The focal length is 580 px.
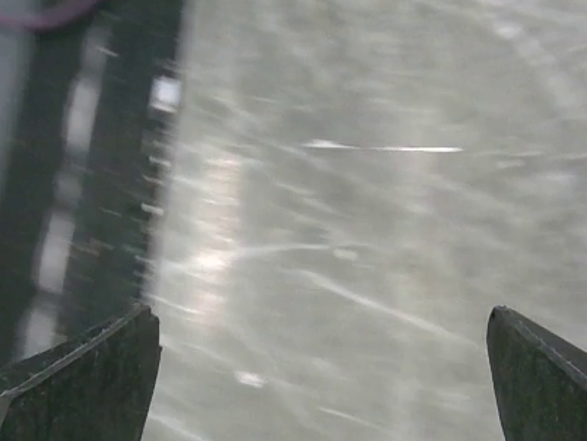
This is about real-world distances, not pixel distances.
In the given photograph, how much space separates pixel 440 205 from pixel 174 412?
0.229 meters

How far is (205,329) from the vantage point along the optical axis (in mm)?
385

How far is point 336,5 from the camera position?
0.479 meters

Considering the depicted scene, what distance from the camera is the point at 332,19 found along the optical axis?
1.554 ft

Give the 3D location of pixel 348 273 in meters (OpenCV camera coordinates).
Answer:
(0.038, 0.037, 0.393)

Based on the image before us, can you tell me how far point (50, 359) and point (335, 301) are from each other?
0.943 feet

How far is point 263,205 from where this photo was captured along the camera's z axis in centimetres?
41.6

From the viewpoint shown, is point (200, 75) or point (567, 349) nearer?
point (567, 349)

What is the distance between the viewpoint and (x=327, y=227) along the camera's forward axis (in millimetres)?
406

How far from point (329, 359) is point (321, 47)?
0.247m

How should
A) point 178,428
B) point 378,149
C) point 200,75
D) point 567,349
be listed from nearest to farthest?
point 567,349 → point 178,428 → point 378,149 → point 200,75

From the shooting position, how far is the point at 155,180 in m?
0.427

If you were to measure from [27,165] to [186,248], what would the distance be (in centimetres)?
13.6

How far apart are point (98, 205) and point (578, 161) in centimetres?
35.2

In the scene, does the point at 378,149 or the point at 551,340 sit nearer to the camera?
the point at 551,340

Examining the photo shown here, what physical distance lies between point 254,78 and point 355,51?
0.083 metres

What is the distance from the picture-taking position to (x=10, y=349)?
0.384m

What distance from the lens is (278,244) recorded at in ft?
1.326

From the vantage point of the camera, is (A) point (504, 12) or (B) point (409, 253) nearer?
(B) point (409, 253)

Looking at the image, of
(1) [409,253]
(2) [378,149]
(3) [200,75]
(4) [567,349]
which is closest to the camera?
(4) [567,349]

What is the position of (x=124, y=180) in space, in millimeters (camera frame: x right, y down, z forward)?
(-121, -28, 428)

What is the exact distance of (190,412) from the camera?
36.6 centimetres

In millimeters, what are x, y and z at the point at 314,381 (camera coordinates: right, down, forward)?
(14, 105, 367)
